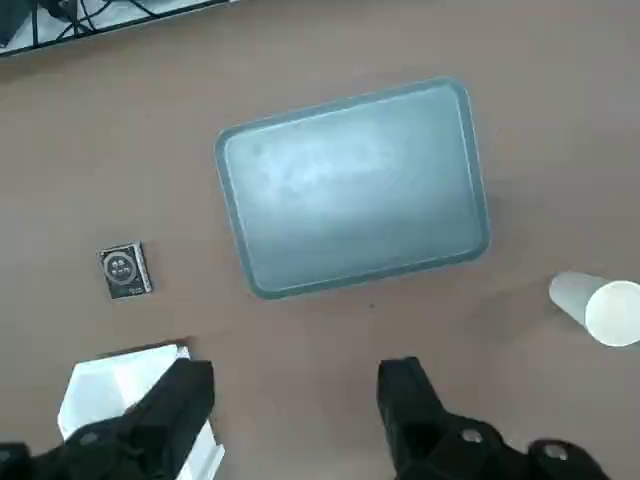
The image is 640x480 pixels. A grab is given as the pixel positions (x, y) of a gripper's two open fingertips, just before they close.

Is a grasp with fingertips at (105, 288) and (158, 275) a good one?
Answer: Yes

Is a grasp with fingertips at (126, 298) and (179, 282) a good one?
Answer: No

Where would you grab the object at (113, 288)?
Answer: [[125, 240], [138, 297]]

